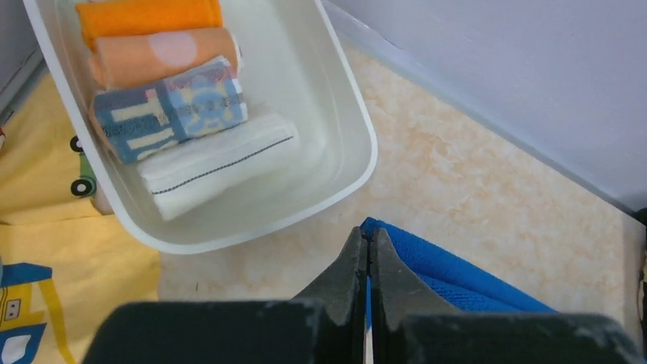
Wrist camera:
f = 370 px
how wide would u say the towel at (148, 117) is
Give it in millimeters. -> Maybe 62 mm.
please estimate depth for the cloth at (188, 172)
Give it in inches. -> Looks like 14.2 in.
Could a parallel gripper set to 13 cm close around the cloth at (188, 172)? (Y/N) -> Y
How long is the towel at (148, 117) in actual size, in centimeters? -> I'd say 13.5 cm.
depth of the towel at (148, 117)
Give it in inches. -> I'd estimate 13.7 in.
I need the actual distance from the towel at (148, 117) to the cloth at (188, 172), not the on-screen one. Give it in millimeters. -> Straight line: 63 mm.
